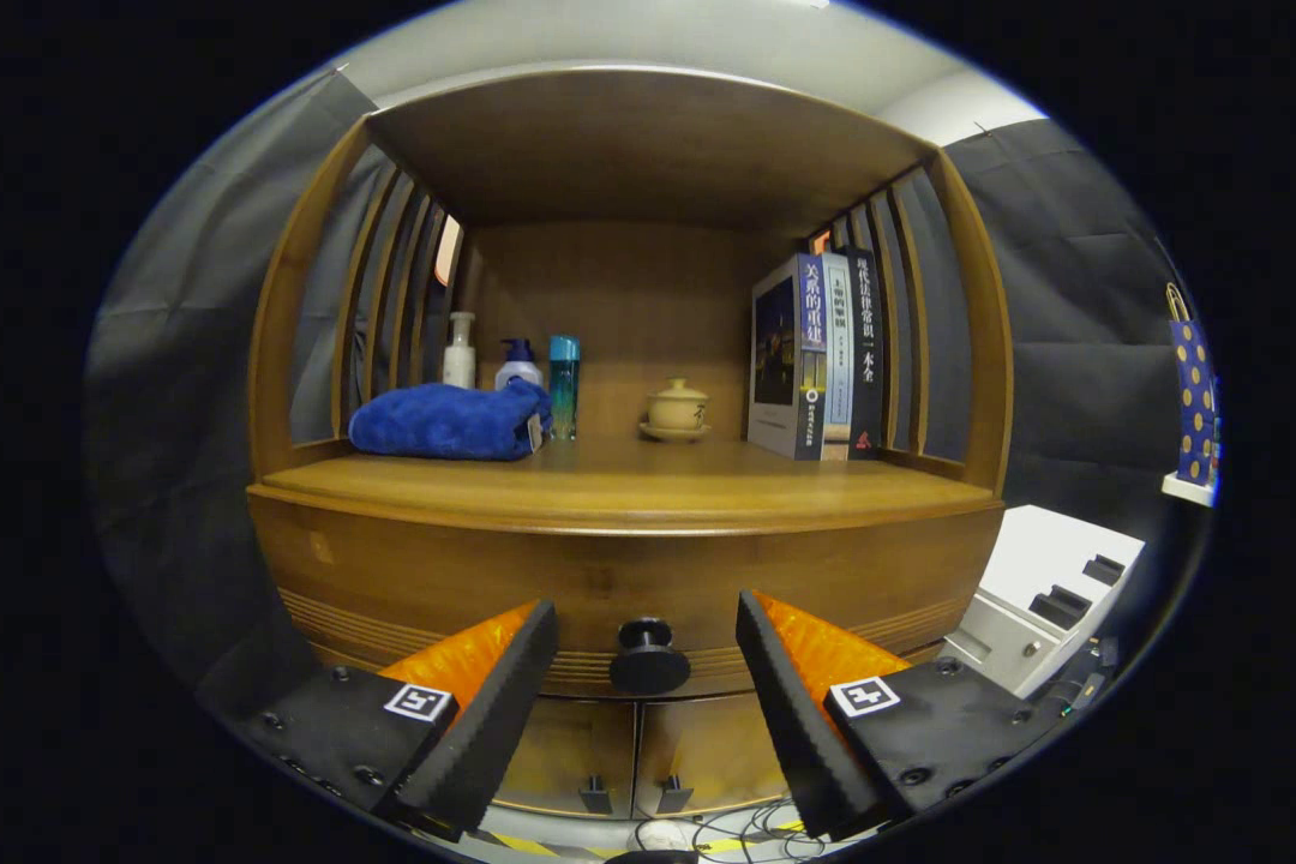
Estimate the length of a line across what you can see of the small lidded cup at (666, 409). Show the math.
True span ≈ 7.5 cm
Opposite edges: (645, 409), (705, 411)
Span in the image = √((705 - 645)² + (411 - 409)²) = 60 px
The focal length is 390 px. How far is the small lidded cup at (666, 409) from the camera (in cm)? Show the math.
Depth = focal length · true span / span in the image = 390 · 7.5 / 60 = 48.8 cm
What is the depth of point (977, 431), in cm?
24.2
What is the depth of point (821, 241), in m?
0.51
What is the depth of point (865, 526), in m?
0.22
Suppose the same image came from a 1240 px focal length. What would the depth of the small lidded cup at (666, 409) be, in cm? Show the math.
Depth = focal length · true span / span in the image = 1240 · 7.5 / 60 = 155.0 cm
